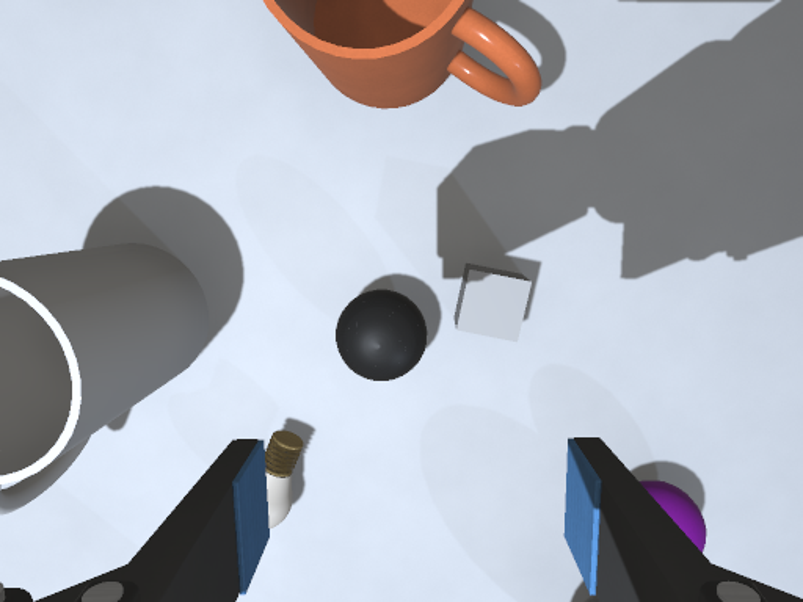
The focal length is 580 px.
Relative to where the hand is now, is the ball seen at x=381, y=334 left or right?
left
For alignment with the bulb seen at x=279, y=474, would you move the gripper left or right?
left
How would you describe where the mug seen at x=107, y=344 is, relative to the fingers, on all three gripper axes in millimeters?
left 108mm, up 11mm, forward 81mm
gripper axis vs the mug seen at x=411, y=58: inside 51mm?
no
